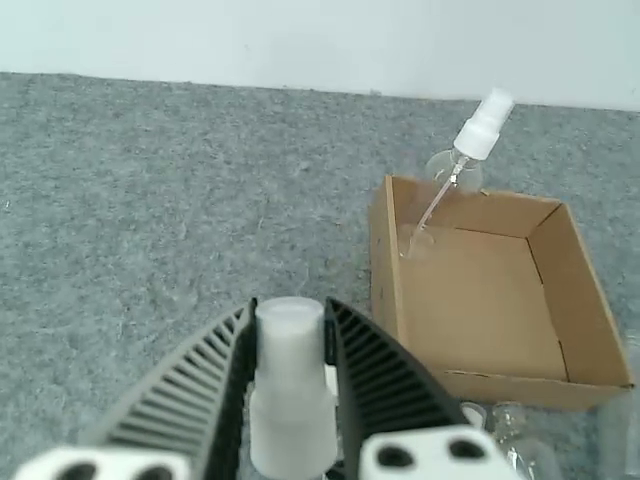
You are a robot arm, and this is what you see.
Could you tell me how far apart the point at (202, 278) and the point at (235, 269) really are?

I get 2.6 cm.

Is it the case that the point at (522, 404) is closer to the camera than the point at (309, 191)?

yes

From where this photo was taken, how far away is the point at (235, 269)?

I'd say 35.8 cm.

